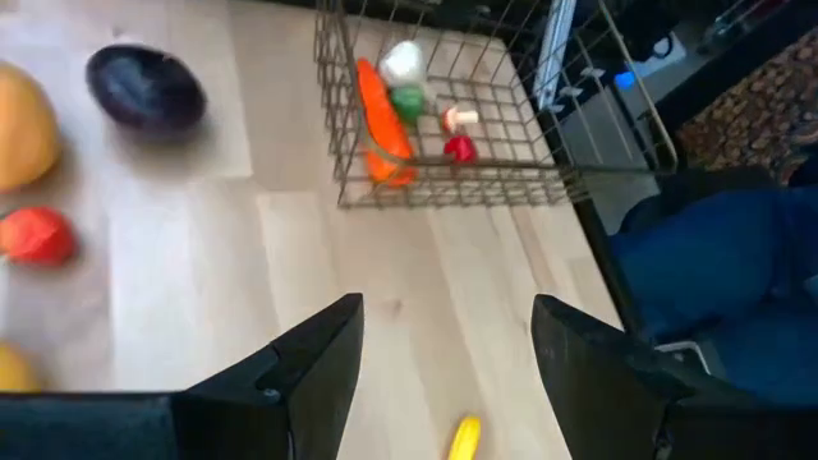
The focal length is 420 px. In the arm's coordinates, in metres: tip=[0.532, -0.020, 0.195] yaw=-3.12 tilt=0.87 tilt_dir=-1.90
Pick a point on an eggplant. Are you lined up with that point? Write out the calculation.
Eggplant: pixel (143, 83)
Going straight down, the gripper lands at: (317, 385)
Gap right in the picture ≈ -0.137 m
Gap up in the picture ≈ 0.170 m
Picture right, in the arm's axes = (cos(yaw), sin(yaw)) = (cos(-3.12), sin(-3.12)) = (-1.000, -0.022)
Picture up, in the arm's axes = (-sin(yaw), cos(yaw)) = (0.022, -1.000)
Move = gap right * picture right + gap up * picture up = -0.137 * (-1.000, -0.022) + 0.170 * (0.022, -1.000) = (0.141, -0.167) m
Goal = tip + move = (0.532, -0.020) + (0.141, -0.167) = (0.673, -0.187) m
Distance to move = sqrt(0.141^2 + (-0.167)^2) = 0.219 m
Lined up (within 0.02 m)? 0.219 >= 0.02, so no
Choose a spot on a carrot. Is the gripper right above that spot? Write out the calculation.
Carrot: pixel (373, 95)
Going straight down, the gripper lands at: (317, 385)
Gap right in the picture ≈ 0.021 m
Gap up in the picture ≈ 0.245 m
Picture right, in the arm's axes = (cos(yaw), sin(yaw)) = (cos(-3.12), sin(-3.12)) = (-1.000, -0.022)
Picture up, in the arm's axes = (-sin(yaw), cos(yaw)) = (0.022, -1.000)
Move = gap right * picture right + gap up * picture up = 0.021 * (-1.000, -0.022) + 0.245 * (0.022, -1.000) = (-0.016, -0.245) m
Goal = tip + move = (0.532, -0.020) + (-0.016, -0.245) = (0.516, -0.265) m
Distance to move = sqrt((-0.016)^2 + (-0.245)^2) = 0.246 m
Lined up (within 0.02 m)? 0.246 >= 0.02, so no
